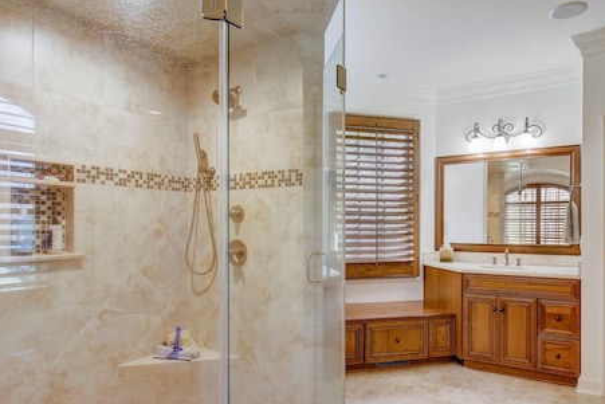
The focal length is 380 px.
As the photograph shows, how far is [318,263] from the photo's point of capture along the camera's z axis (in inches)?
86.0

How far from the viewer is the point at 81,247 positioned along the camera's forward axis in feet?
7.52

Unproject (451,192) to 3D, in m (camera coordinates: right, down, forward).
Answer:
(1.56, -0.09, 3.77)

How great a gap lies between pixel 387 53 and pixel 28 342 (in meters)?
3.07

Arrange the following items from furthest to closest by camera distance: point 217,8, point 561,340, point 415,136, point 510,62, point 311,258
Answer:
point 415,136
point 510,62
point 561,340
point 311,258
point 217,8

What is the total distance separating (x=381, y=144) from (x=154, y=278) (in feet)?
7.77

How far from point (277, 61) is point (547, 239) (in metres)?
2.83

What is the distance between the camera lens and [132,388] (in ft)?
7.51

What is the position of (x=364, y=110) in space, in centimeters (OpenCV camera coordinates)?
(63, -90, 377)

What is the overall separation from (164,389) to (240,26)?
2071mm

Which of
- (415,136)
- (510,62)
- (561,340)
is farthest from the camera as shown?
(415,136)

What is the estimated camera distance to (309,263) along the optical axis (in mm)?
2176

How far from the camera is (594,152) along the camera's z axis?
2613 mm

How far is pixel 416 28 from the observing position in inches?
108

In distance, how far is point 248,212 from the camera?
2.18m

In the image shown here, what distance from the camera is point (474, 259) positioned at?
11.8 feet

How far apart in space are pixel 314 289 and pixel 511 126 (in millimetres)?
2669

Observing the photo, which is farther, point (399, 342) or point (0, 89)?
point (399, 342)

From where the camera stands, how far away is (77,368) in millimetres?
2200

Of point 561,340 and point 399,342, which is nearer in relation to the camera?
point 561,340

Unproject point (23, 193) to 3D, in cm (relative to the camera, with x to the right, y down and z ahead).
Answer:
(-140, -3, 210)

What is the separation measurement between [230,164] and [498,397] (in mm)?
2454

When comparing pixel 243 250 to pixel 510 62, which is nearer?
pixel 243 250
